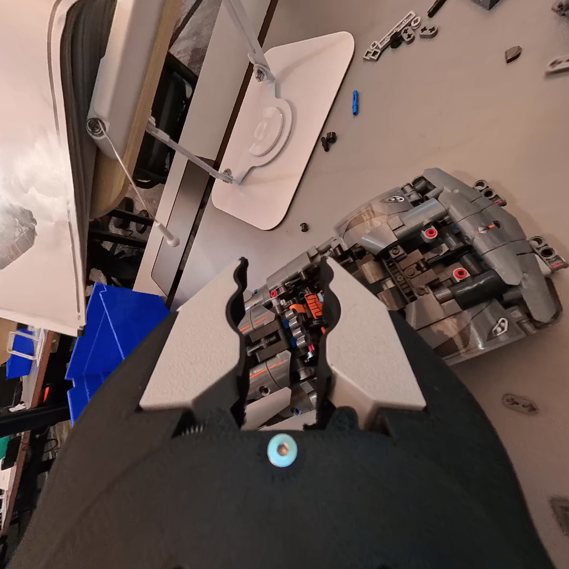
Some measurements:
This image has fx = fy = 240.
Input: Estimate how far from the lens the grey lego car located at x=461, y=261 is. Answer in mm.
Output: 157 mm
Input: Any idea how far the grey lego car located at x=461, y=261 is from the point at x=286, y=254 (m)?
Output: 0.169 m
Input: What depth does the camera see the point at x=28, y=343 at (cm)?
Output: 151.0 cm
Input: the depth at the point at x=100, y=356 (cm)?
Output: 45.2 cm
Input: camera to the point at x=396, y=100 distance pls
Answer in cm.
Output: 21.8 cm
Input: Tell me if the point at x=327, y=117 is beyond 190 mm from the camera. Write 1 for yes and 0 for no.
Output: 1
